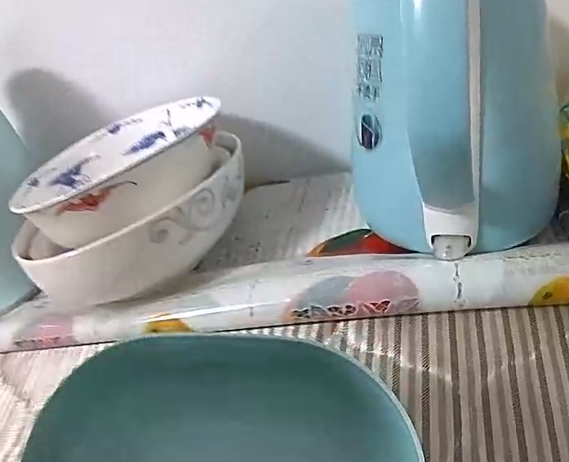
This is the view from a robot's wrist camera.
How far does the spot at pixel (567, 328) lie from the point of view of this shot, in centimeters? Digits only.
25.1
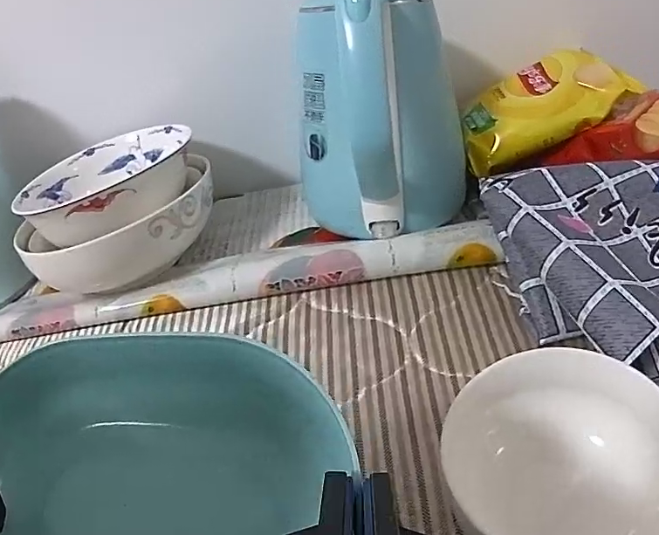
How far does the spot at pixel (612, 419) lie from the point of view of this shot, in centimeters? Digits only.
24.4
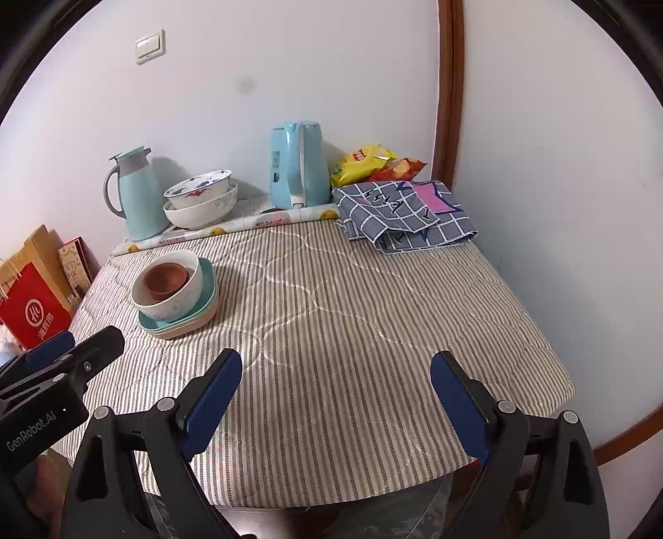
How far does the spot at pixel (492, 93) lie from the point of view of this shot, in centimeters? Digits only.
40.0
